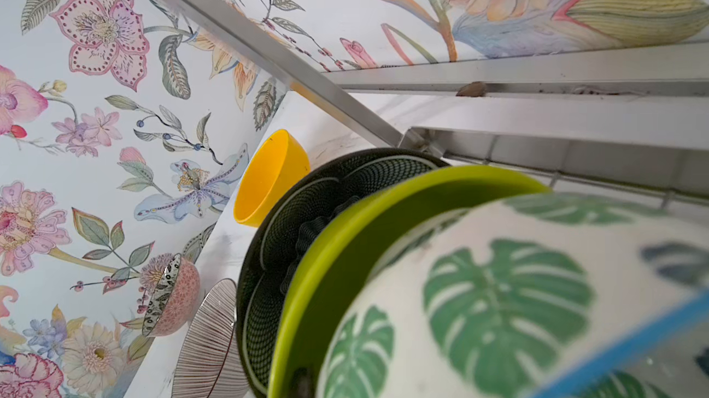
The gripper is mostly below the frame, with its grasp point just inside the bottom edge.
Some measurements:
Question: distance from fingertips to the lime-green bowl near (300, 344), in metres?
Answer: 0.015

